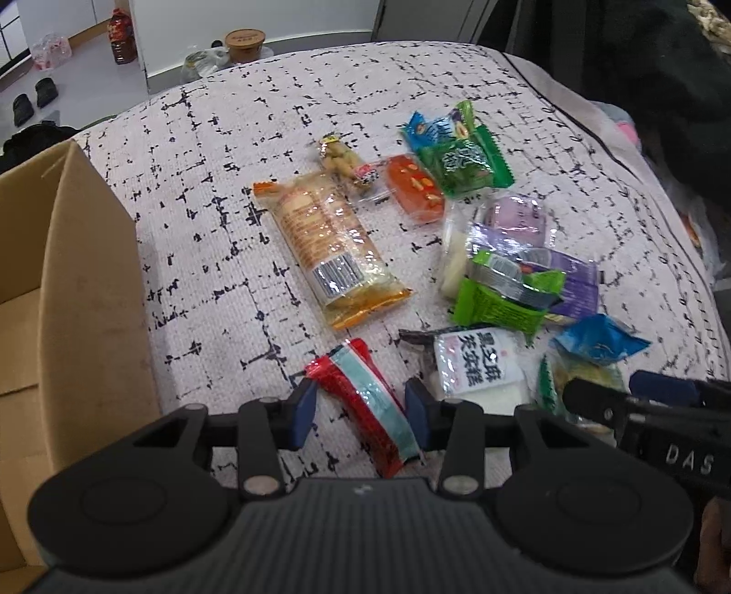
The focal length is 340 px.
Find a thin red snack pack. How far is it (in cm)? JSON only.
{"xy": [346, 372], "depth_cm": 16.4}
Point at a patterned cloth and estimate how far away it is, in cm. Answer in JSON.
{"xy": [237, 326], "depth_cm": 17.6}
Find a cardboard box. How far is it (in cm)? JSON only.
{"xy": [77, 384], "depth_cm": 8.3}
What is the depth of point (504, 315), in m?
0.160
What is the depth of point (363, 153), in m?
0.232
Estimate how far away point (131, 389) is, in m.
0.121
